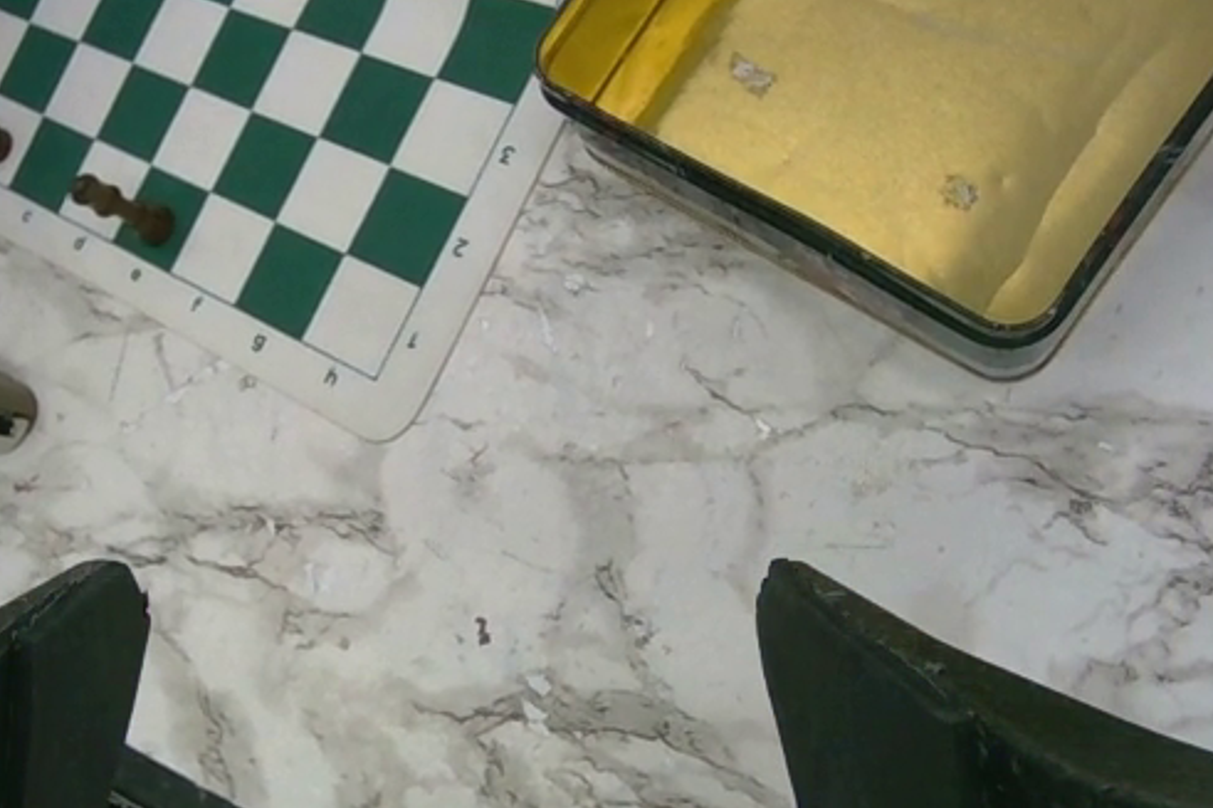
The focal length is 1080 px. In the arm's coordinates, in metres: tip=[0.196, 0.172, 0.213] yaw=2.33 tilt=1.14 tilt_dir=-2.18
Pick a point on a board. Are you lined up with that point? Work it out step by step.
Board: at (282, 85)
Where the gripper would land if lowered straight down: (729, 647)
Gap right in the picture ≈ -0.163 m
Gap up in the picture ≈ 0.226 m
Picture right, in the arm's axes = (cos(yaw), sin(yaw)) = (cos(2.33), sin(2.33)) = (-0.688, 0.725)
Picture up, in the arm's axes = (-sin(yaw), cos(yaw)) = (-0.725, -0.688)
Move = gap right × picture right + gap up × picture up = -0.163 × (-0.688, 0.725) + 0.226 × (-0.725, -0.688) = (-0.052, -0.274) m
New position = tip + move = (0.196, 0.172) + (-0.052, -0.274) = (0.144, -0.102) m
Distance to move = √((-0.052)² + (-0.274)²) = 0.279 m
Lined up (within 0.02 m)? 0.279 ≥ 0.02, so no
